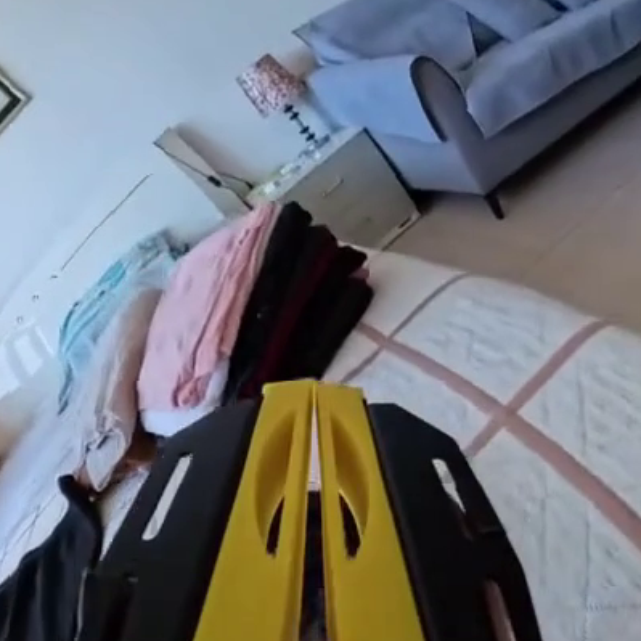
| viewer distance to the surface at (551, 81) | 165.3 cm |
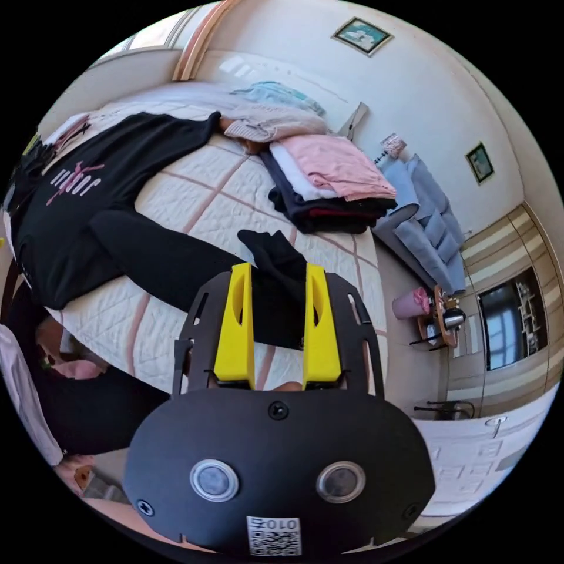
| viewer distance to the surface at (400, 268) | 195.1 cm |
